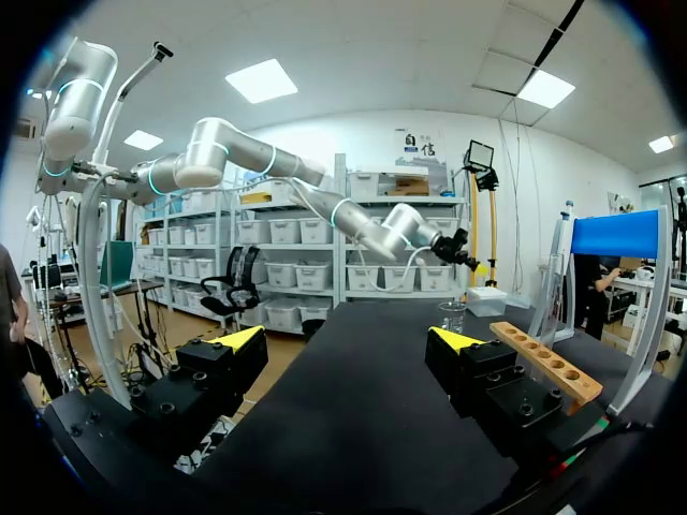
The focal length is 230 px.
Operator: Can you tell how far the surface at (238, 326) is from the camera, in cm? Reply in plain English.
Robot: The z-distance from the camera to the surface at (238, 326) is 227.0 cm.
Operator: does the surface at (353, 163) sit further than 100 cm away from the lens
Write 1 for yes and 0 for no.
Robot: 1
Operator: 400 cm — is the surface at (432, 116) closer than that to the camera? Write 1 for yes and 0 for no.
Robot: 1
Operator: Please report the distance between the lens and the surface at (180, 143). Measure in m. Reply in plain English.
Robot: The range from the camera to the surface at (180, 143) is 2.691 m.
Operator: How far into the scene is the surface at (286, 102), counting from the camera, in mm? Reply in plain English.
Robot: The camera is separated from the surface at (286, 102) by 2219 mm.
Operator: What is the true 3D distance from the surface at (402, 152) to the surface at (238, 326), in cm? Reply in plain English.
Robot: Taking depth into account, the surface at (402, 152) and the surface at (238, 326) are 272.9 cm apart.
